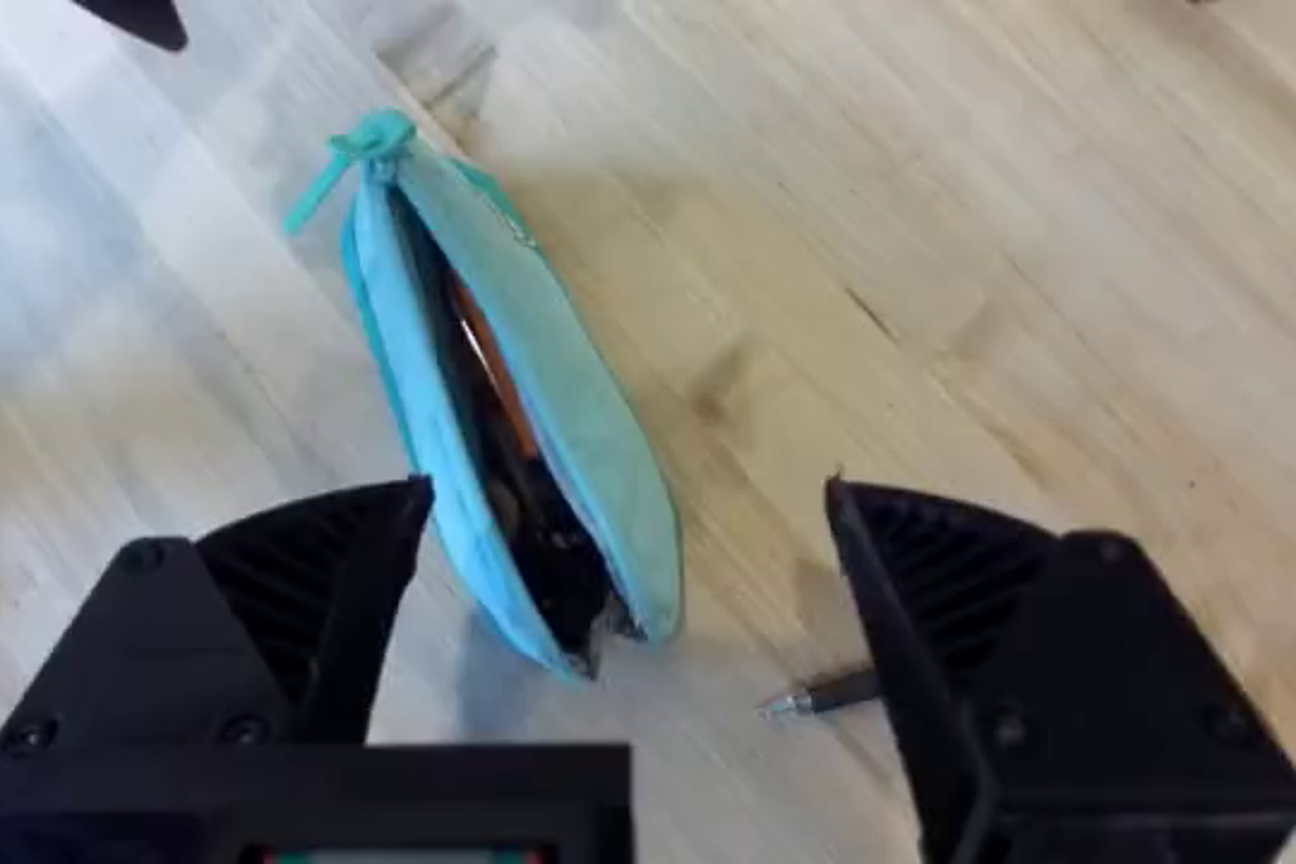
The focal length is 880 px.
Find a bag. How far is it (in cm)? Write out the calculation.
Pixel: (421, 250)
Opposite edges: (361, 122), (605, 614)
Apparent span = √((605 - 361)² + (614 - 122)²) = 549 px
Actual span ≈ 20.1 cm
Depth = focal length · actual span / apparent span = 880 · 20.1 / 549 = 32.2 cm
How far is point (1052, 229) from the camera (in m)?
0.401
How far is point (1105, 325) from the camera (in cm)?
39.2
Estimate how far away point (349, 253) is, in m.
0.388
